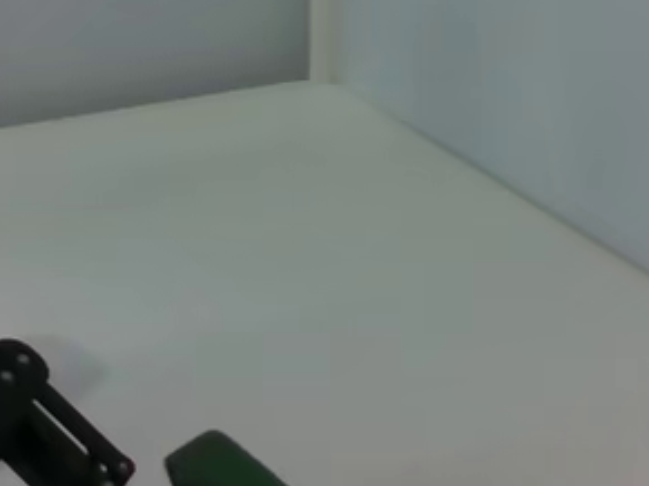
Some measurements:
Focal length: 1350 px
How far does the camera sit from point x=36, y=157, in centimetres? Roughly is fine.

70 centimetres

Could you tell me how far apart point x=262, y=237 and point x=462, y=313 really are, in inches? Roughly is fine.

4 inches

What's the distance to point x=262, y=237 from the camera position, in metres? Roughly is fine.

0.62 metres

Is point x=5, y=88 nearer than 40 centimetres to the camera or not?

no

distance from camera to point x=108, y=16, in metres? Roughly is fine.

0.75 metres

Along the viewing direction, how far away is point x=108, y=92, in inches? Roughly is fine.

30 inches

